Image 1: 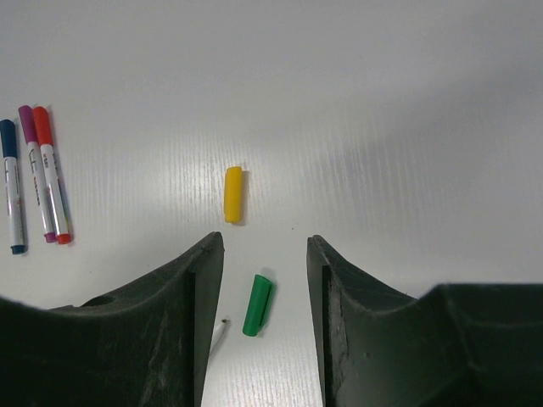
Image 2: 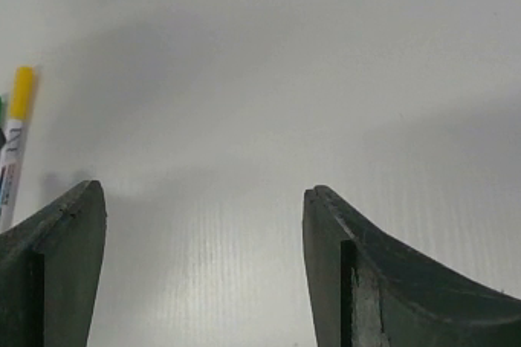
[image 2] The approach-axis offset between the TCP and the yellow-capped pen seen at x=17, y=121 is 7.3 inches.
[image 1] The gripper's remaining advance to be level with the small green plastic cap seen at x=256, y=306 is 0.3 inches.
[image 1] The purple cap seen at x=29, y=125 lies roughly 12.5 inches from the fingertips.
